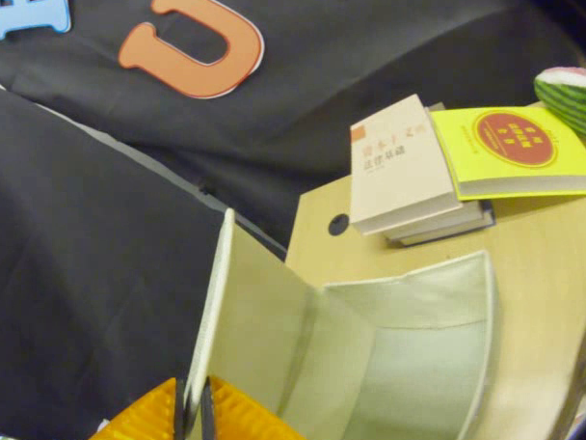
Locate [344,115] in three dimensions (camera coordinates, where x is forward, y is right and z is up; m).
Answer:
(0.696, 0.135, 0.274)

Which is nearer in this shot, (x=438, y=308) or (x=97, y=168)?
(x=438, y=308)

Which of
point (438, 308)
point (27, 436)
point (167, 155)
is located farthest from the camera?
point (167, 155)

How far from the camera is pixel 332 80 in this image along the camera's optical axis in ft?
2.063

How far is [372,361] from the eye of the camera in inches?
16.07

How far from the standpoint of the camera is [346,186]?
2.445ft

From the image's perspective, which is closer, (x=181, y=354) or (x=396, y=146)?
(x=396, y=146)

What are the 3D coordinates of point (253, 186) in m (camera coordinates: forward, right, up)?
(0.967, -0.119, 0.117)

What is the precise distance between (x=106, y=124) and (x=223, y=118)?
381 mm

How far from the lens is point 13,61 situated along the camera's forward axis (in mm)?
592

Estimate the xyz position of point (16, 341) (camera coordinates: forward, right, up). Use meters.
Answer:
(0.495, -0.654, -0.335)

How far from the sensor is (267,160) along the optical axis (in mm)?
862

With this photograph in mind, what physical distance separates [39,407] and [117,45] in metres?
1.119

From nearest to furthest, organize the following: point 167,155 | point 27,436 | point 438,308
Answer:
point 438,308 < point 27,436 < point 167,155

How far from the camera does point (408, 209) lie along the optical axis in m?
0.439

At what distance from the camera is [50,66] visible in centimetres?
63.1

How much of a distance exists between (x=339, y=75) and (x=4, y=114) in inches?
36.58

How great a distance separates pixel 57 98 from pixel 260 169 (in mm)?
698

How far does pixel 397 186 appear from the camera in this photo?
468 millimetres

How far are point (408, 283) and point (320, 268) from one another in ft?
1.074

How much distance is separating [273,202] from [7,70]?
3.460 ft

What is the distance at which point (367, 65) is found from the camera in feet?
1.878
